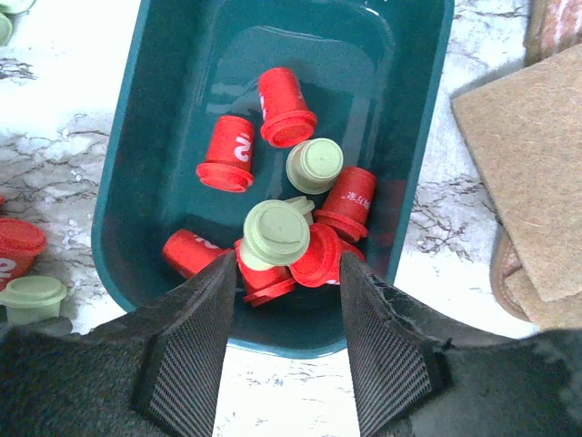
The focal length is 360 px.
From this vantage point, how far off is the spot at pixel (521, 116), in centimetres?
Roughly 23.7 centimetres
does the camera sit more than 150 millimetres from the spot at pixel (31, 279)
Yes
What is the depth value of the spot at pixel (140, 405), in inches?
Roughly 2.4 inches
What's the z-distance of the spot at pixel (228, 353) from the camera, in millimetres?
Roughly 257 millimetres
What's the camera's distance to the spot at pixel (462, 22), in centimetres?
Roughly 25.3 centimetres
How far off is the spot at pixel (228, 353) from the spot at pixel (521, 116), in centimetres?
Roughly 26.0 centimetres
